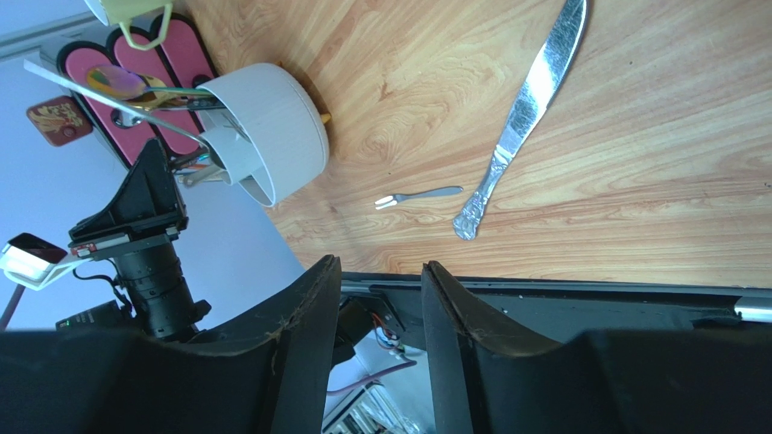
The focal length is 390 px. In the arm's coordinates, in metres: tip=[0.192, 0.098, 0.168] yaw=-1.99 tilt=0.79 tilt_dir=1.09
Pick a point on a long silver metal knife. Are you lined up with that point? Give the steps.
Long silver metal knife: at (550, 65)
Spot straight below the gripper: (576, 98)
Gap right in the image ~ -0.019 m
Gap up in the image ~ 0.016 m
Image right, in the arm's axes = (cos(yaw), sin(yaw)) = (cos(-1.99), sin(-1.99)) = (-0.407, -0.913)
Image up, in the arm's axes = (-sin(yaw), cos(yaw)) = (0.913, -0.407)
Move = gap right * image right + gap up * image up = -0.019 * (-0.407, -0.913) + 0.016 * (0.913, -0.407) = (0.022, 0.011) m
Target = tip + move = (0.192, 0.098) + (0.022, 0.011) = (0.214, 0.109) m
Distance to move = sqrt(0.022**2 + 0.011**2) = 0.025 m
Lined up (within 0.02 m)? 0.025 >= 0.02, so no
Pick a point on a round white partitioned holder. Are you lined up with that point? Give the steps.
Round white partitioned holder: at (274, 116)
Spot straight below the gripper: (576, 98)
Gap right in the image ~ -0.246 m
Gap up in the image ~ -0.096 m
Image right, in the arm's axes = (cos(yaw), sin(yaw)) = (cos(-1.99), sin(-1.99)) = (-0.407, -0.913)
Image up, in the arm's axes = (-sin(yaw), cos(yaw)) = (0.913, -0.407)
Move = gap right * image right + gap up * image up = -0.246 * (-0.407, -0.913) + (-0.096) * (0.913, -0.407) = (0.012, 0.264) m
Target = tip + move = (0.192, 0.098) + (0.012, 0.264) = (0.204, 0.362) m
Distance to move = sqrt(0.012**2 + 0.264**2) = 0.264 m
Lined up (within 0.02 m)? 0.264 >= 0.02, so no
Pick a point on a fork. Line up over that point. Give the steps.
Fork: at (392, 199)
Spot straight below the gripper: (576, 98)
Gap right in the image ~ -0.145 m
Gap up in the image ~ -0.186 m
Image right, in the arm's axes = (cos(yaw), sin(yaw)) = (cos(-1.99), sin(-1.99)) = (-0.407, -0.913)
Image up, in the arm's axes = (-sin(yaw), cos(yaw)) = (0.913, -0.407)
Move = gap right * image right + gap up * image up = -0.145 * (-0.407, -0.913) + (-0.186) * (0.913, -0.407) = (-0.111, 0.208) m
Target = tip + move = (0.192, 0.098) + (-0.111, 0.208) = (0.081, 0.306) m
Distance to move = sqrt((-0.111)**2 + 0.208**2) = 0.236 m
Lined up already (within 0.02 m)? 0.236 >= 0.02, so no
